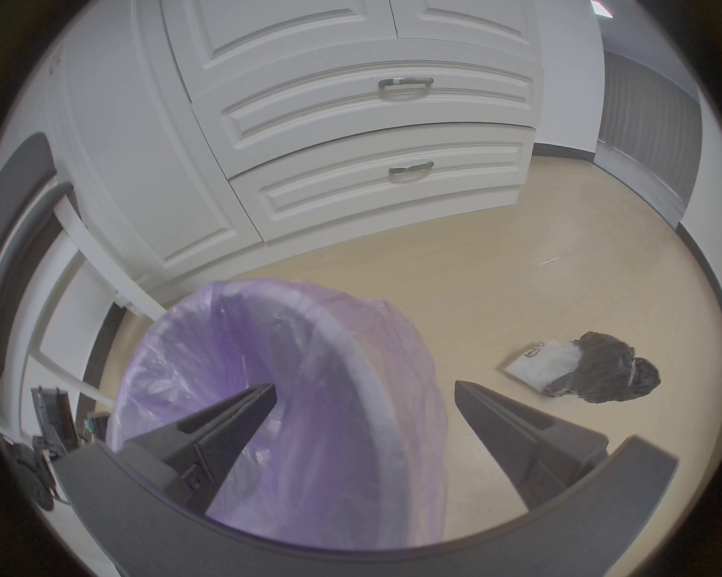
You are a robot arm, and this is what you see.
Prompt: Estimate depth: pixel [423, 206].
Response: 49.2 cm

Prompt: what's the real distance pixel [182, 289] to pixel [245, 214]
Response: 40.9 cm

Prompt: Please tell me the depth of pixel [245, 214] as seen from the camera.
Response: 40.5 cm

